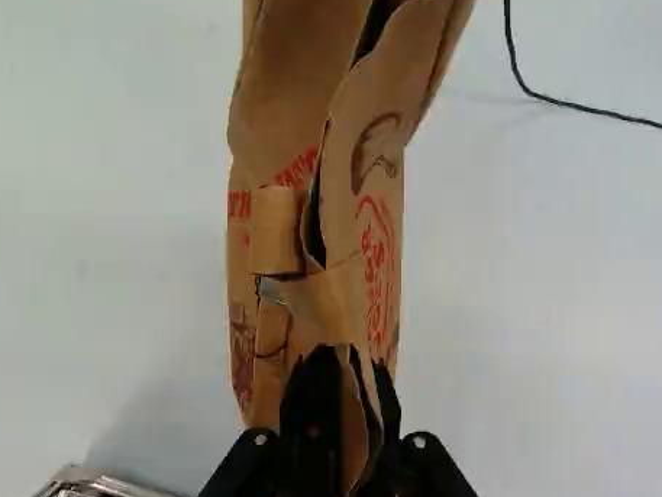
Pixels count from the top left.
(1) Please report the distance between the lens and point x=443, y=339. Answer in metres.
Solution: 0.777
(2) Find the distance between point x=199, y=48 and the camera. Answer in metres.
Solution: 0.773
(3) Along the viewing direction, how far away is point x=186, y=249? Answer in metres.
Solution: 0.724
(4) Please compute the straight-line distance between point x=530, y=491 and point x=604, y=374. Answer in metres.
Solution: 0.349
(5) how far away is point x=530, y=491 from the camera in this shot
Answer in metres.
Solution: 0.757
